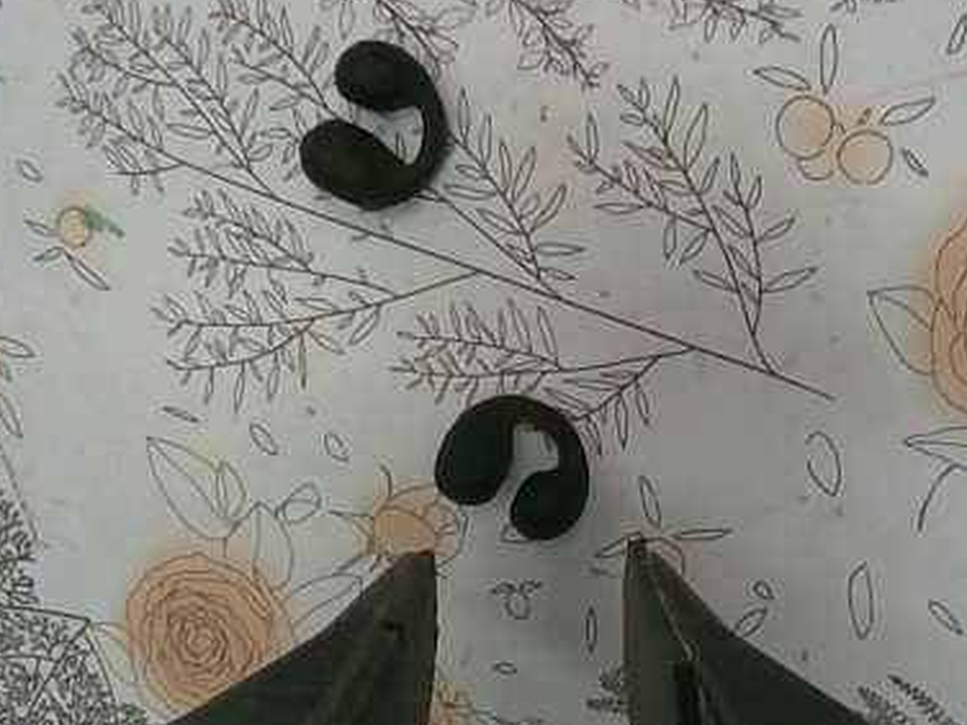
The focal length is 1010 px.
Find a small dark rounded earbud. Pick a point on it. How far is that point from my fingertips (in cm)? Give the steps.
Where the fingertips would meet: at (528, 575), depth: about 14.9 cm
Small dark rounded earbud: at (351, 165), depth: about 16.8 cm
Ahead = object depth - fingertip depth = 16.8 - 14.9 = 1.9 cm
Right of the fingertips: about -3.0 cm
Down from the fingertips: about -6.6 cm
Total distance = sqrt(ahead^2 + right^2 + down^2) = sqrt(1.9^2 + (-3.0)^2 + (-6.6)^2) = 7.5 cm
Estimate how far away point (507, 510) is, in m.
0.186
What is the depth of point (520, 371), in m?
0.180
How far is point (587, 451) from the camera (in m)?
0.180
